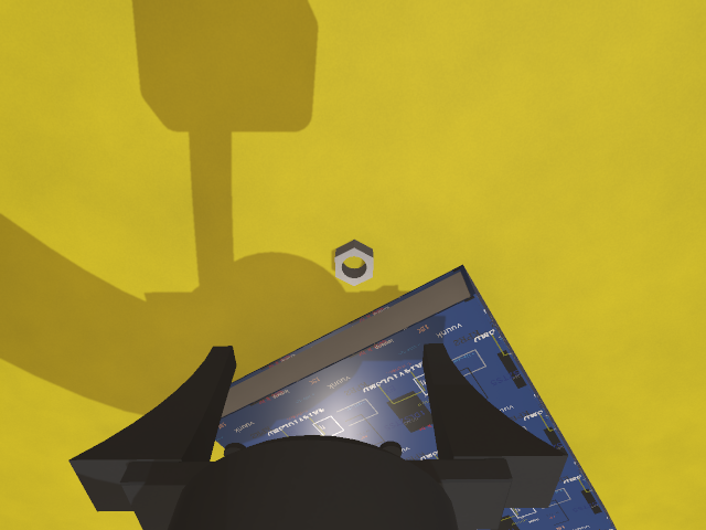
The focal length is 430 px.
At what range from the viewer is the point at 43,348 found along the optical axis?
0.713 feet

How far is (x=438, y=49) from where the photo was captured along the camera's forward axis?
0.150 metres

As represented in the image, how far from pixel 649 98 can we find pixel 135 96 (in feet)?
0.615

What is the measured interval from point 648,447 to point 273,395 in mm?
214

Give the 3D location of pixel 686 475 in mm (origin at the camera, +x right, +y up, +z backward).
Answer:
(198, -124, -257)

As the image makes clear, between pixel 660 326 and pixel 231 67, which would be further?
pixel 660 326

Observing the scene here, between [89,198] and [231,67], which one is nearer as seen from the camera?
[231,67]

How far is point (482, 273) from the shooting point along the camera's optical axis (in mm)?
193

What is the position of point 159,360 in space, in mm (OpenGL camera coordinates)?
(-98, -48, -220)

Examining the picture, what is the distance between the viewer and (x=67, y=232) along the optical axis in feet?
0.611

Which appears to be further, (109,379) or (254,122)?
(109,379)

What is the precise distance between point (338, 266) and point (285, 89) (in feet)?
0.234

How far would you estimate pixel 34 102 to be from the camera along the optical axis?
16.1 cm

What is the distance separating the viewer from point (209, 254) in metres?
0.190

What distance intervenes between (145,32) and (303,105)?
58mm

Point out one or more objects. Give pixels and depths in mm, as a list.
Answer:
- book [389, 393]: 195 mm
- nut [354, 273]: 189 mm

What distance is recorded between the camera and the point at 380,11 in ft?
0.477

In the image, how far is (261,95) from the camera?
0.159 meters
